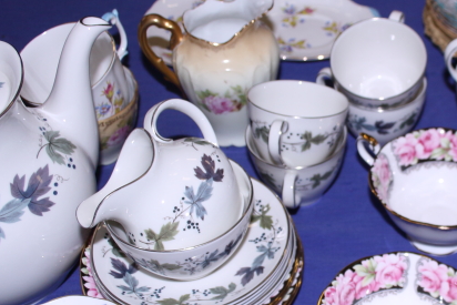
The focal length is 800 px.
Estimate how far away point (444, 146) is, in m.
0.654
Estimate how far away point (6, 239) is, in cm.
51.2
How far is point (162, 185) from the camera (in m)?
0.506
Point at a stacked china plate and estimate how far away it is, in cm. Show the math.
Location: (207, 296)
Opposite edges: (85, 294), (301, 267)
Apparent size = √((301 − 85)² + (294 − 267)²) = 218 px
Real size ≈ 14.8 cm
Distance = focal length × real size ÷ apparent size = 800 × 14.8 ÷ 218 = 54.3 cm
